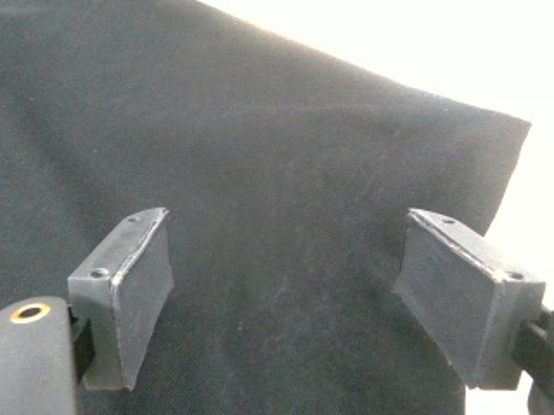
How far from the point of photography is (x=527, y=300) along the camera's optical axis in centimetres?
6.8

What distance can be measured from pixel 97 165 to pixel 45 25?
0.105 metres

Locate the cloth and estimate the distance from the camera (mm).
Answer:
[229,130], 155 mm

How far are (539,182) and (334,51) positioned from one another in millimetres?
110

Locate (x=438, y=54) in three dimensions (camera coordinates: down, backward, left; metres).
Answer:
(-0.078, -0.196, -0.082)

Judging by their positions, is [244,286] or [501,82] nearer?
[244,286]

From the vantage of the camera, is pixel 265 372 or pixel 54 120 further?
pixel 54 120

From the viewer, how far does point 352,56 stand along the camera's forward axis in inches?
7.65

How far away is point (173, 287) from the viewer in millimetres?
109

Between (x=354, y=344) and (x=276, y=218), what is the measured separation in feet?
0.156

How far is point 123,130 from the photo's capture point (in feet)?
0.520

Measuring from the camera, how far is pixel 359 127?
16.1cm

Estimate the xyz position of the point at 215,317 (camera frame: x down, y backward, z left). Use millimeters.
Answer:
(30, -103, 17)

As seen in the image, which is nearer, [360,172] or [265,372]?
[265,372]

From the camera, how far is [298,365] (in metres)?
0.096

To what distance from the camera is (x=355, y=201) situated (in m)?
0.131

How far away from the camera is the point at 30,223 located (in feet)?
0.420

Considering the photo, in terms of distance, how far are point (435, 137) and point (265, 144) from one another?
0.068 meters
